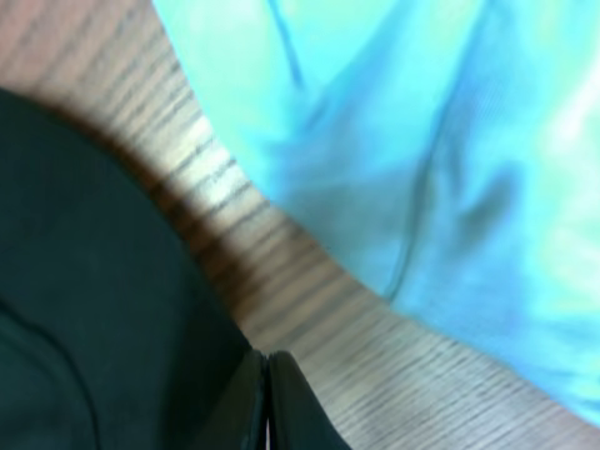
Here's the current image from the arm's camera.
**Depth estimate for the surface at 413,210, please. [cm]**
About 11.7 centimeters.

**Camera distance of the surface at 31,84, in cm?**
The depth is 11.9 centimeters.

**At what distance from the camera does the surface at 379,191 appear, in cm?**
Its depth is about 11.5 centimeters.

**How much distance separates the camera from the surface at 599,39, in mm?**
Its depth is about 111 millimeters.

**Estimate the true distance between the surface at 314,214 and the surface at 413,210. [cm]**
Roughly 2.8 centimeters.

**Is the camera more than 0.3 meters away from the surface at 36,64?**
no

